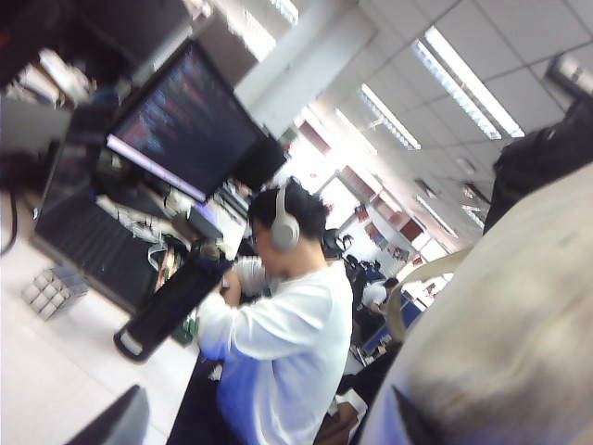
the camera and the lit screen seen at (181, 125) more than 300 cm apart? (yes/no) No
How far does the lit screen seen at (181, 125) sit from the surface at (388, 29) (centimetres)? Around 360 cm
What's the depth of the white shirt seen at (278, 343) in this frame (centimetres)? Around 99 cm
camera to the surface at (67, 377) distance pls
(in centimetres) Around 59 cm
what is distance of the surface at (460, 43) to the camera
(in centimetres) Around 357 cm
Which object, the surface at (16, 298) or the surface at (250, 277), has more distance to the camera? The surface at (250, 277)
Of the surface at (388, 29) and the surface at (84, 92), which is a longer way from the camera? The surface at (388, 29)
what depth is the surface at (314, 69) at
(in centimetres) Around 443 cm
